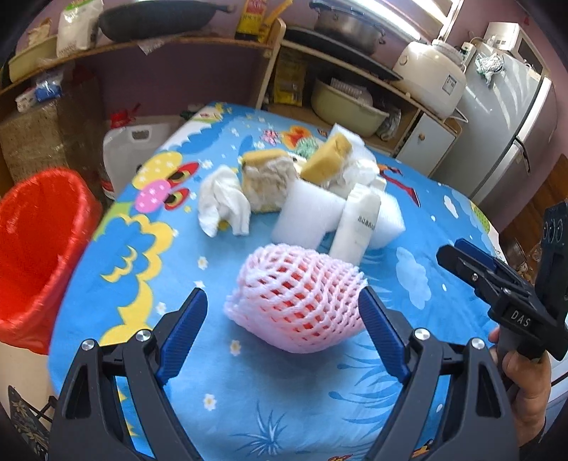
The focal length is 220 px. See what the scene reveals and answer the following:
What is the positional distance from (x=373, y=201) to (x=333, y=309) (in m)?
0.126

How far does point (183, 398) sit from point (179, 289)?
3.62 inches

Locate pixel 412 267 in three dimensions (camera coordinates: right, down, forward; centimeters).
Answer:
(19.1, 5.1, 27.9)

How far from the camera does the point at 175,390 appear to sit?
0.113 meters

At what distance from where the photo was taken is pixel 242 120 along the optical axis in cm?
40.3

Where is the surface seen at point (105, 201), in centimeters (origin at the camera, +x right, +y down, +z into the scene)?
(-74.1, -13.3, 68.7)

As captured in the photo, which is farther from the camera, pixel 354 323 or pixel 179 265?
pixel 179 265

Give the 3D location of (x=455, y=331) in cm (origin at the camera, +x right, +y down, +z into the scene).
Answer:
(25.7, 14.7, 22.6)

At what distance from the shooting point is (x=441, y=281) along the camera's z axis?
28.2 centimetres

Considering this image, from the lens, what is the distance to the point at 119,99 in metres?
0.537

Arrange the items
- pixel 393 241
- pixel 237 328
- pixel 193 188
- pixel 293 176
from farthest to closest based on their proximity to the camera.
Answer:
pixel 393 241, pixel 193 188, pixel 293 176, pixel 237 328

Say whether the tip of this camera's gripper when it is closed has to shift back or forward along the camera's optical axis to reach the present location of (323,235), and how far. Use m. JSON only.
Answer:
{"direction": "forward", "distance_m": 0.086}

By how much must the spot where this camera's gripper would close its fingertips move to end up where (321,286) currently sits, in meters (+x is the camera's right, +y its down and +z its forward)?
(0.025, 0.000, 0.006)

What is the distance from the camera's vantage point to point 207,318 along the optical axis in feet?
0.529

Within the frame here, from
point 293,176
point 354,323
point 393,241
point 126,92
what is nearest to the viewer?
point 354,323

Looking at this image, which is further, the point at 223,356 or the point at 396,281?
the point at 396,281

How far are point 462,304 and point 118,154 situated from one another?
91.8cm

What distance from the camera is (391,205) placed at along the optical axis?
0.261 metres

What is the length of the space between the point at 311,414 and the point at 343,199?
20.6cm

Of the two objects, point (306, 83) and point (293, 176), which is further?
point (306, 83)

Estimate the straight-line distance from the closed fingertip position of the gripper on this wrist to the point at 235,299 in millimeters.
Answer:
40

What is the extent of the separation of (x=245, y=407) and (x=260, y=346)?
0.175ft

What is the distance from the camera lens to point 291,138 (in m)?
0.410

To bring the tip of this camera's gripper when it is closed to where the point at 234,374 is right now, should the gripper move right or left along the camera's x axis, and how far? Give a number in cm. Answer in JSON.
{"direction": "left", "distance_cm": 3.6}

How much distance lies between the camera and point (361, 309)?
109 mm

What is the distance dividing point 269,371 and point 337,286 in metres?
0.087

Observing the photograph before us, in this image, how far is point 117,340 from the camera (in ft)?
0.388
